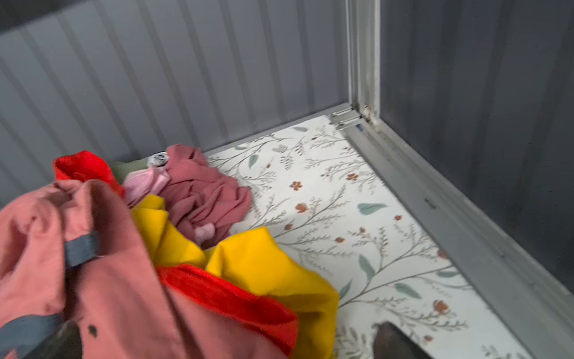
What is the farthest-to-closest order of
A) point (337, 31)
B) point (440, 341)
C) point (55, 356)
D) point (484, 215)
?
1. point (337, 31)
2. point (484, 215)
3. point (440, 341)
4. point (55, 356)

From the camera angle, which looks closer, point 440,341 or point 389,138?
point 440,341

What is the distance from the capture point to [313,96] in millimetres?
568

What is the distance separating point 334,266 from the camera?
342 mm

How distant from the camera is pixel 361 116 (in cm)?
56.3

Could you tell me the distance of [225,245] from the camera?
25.2 centimetres

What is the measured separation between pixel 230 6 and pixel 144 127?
0.24 m

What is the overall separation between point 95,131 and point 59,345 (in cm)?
50.1

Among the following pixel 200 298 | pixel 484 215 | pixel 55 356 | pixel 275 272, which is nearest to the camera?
pixel 55 356

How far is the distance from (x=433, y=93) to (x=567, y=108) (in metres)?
0.15

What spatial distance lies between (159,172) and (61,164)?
0.15 meters

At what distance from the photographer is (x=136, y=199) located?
1.136 ft

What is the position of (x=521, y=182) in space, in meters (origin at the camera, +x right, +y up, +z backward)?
(0.224, -0.001, -0.350)

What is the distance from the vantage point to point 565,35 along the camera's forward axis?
26.4 centimetres

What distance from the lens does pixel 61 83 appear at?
41.2 cm

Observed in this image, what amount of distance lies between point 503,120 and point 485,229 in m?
0.12

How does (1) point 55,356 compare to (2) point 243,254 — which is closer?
(1) point 55,356

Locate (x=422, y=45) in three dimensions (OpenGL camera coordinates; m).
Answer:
(0.163, 0.157, -0.410)

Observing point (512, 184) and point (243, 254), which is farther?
point (512, 184)

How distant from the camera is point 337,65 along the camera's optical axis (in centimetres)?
54.6

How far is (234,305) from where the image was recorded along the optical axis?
0.737 feet

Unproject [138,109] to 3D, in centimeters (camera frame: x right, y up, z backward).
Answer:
(-25.4, 11.2, -47.6)
